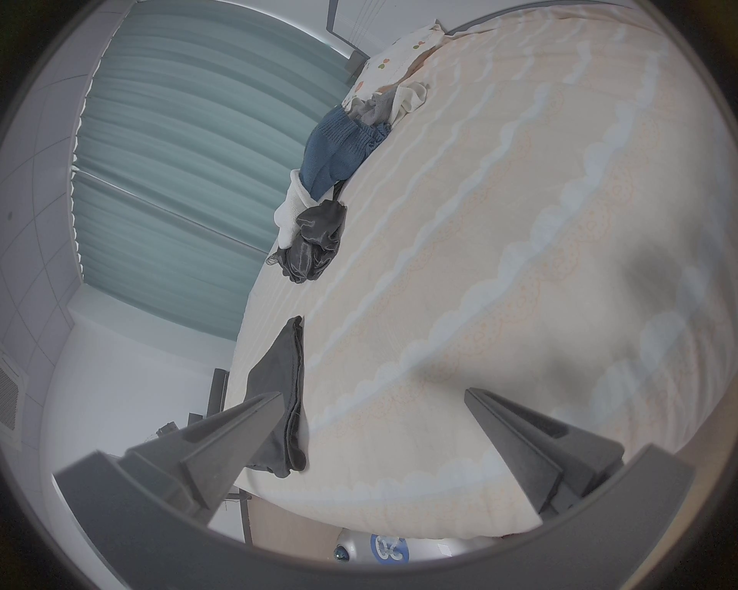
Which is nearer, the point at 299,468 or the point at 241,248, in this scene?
the point at 299,468

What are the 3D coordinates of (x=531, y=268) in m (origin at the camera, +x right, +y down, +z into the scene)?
(0.085, -0.014, 0.086)

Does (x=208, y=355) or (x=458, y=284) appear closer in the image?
(x=458, y=284)

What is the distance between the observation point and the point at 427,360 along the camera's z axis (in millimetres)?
120

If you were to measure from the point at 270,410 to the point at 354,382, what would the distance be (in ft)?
0.33

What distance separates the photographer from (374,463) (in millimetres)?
117

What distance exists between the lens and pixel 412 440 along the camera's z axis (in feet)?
0.35

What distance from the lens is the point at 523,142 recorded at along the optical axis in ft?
0.33

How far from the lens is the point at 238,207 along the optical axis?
4.624 ft

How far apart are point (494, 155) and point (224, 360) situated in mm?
3115

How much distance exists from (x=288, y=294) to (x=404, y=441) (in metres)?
0.41

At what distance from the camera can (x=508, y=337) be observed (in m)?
0.09

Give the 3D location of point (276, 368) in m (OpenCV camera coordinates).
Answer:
(-0.151, 0.121, 0.302)

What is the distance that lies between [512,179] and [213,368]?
3091mm

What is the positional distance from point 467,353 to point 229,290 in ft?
8.03

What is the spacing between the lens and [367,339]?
174 millimetres

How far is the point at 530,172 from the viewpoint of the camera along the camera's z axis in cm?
9.4

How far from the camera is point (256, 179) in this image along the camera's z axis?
1301mm

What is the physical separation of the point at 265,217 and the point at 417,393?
1850 mm

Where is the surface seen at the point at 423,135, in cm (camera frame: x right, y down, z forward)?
(7.5, -21.5, 21.8)

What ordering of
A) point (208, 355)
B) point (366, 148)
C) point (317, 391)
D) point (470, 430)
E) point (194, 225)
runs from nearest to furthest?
point (470, 430), point (317, 391), point (366, 148), point (194, 225), point (208, 355)

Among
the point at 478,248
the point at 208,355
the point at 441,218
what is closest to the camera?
the point at 478,248
